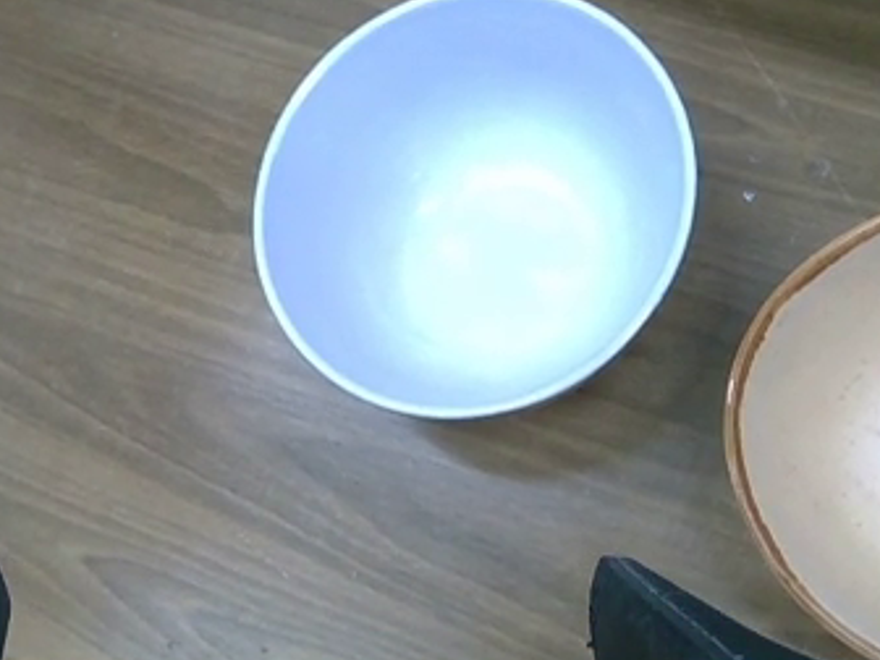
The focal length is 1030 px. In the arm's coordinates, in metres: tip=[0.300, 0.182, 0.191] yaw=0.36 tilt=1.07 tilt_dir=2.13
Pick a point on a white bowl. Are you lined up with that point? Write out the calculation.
White bowl: at (475, 213)
Going straight down, the gripper lands at: (512, 599)
Error right in the picture ≈ -0.005 m
Error up in the picture ≈ 0.118 m
Picture right, in the arm's axes = (cos(yaw), sin(yaw)) = (cos(0.36), sin(0.36)) = (0.936, 0.352)
Picture up, in the arm's axes = (-sin(yaw), cos(yaw)) = (-0.352, 0.936)
Move = error right × picture right + error up × picture up = -0.005 × (0.936, 0.352) + 0.118 × (-0.352, 0.936) = (-0.046, 0.109) m
Target = tip + move = (0.300, 0.182) + (-0.046, 0.109) = (0.254, 0.291) m
Distance to move = √((-0.046)² + 0.109²) = 0.118 m
Lined up (within 0.02 m)? 0.118 ≥ 0.02, so no
